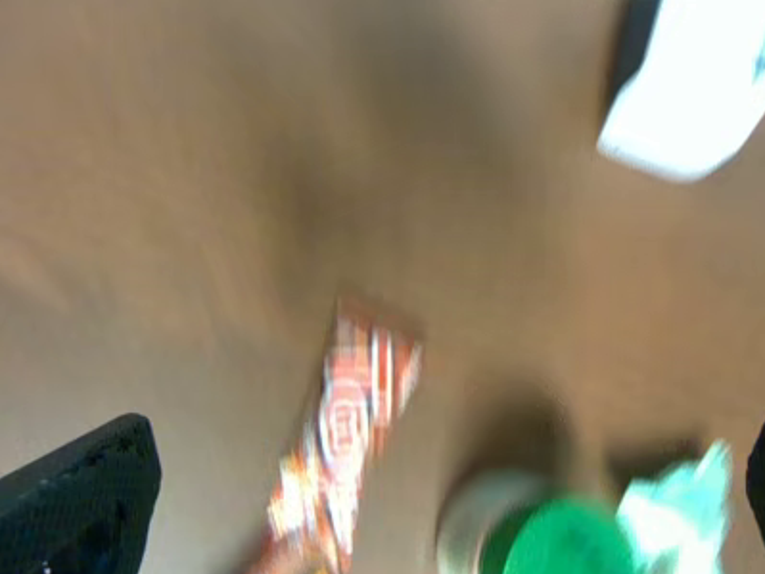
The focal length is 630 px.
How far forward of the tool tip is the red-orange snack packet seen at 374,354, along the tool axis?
0.206 metres
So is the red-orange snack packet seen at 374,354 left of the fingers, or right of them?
left
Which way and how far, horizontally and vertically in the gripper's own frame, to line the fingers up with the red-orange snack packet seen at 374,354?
left: 0.041 metres; down: 0.138 metres
